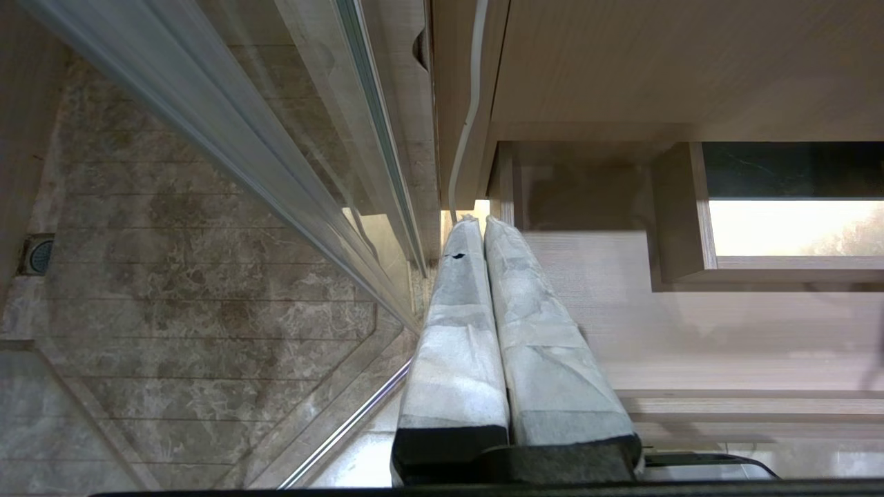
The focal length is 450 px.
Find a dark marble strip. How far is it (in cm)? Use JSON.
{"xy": [179, 281], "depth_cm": 82.8}
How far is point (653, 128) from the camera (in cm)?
48.3
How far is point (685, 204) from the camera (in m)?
0.559
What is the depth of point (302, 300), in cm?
83.0
